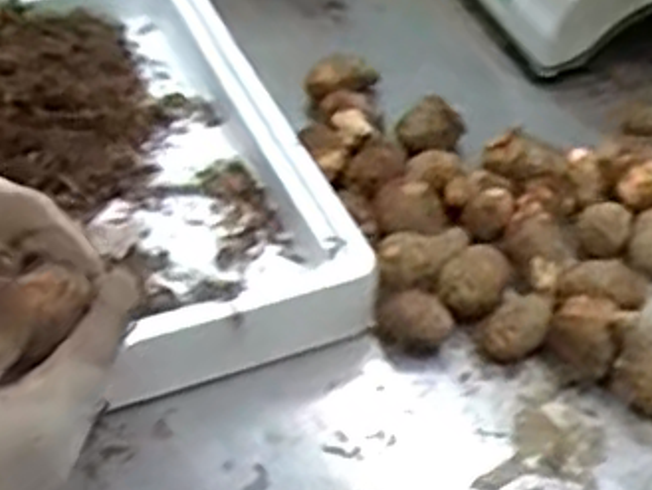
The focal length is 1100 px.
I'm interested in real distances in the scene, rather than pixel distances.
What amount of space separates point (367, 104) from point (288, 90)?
0.322 ft

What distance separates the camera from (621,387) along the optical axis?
73.3 centimetres

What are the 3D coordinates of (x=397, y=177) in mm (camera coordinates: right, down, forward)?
(55, -51, 846)

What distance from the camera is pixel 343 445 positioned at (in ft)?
2.311

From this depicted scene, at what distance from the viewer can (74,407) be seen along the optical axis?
1.645 feet

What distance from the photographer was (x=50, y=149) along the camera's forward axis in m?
0.828

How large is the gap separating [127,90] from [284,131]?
147mm

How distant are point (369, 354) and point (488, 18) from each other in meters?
0.438

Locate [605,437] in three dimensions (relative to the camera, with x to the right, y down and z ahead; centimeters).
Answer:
(18.4, 12.7, 71.0)

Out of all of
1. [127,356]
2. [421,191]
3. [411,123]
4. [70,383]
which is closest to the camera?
[70,383]

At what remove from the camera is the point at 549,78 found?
980mm

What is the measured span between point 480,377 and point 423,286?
0.075 metres

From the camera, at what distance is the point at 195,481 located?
2.228ft

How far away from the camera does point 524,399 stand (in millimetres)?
730

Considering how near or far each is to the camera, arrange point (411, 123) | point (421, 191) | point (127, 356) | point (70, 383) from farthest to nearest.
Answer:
point (411, 123), point (421, 191), point (127, 356), point (70, 383)

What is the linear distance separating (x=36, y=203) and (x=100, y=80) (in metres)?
0.364

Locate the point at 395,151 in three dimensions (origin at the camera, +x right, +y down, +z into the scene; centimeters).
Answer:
(5.4, -7.2, 86.5)

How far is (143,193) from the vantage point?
84.9 centimetres

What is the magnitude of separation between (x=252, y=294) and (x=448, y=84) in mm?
373

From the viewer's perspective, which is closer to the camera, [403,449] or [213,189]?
[403,449]

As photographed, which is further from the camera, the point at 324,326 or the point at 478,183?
the point at 478,183

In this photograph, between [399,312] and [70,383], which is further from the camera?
[399,312]

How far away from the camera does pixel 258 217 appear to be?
834 millimetres
